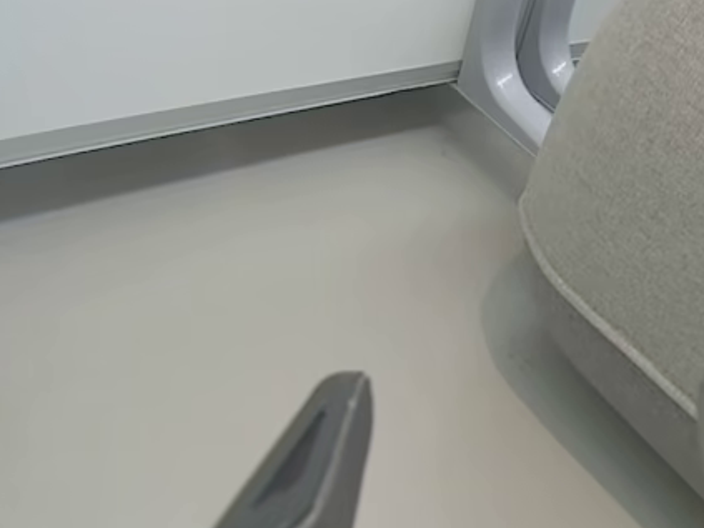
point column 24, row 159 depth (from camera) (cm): 56
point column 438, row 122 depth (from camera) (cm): 78
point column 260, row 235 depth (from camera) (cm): 63
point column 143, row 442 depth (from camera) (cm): 49
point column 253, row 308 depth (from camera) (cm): 58
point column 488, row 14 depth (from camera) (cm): 68
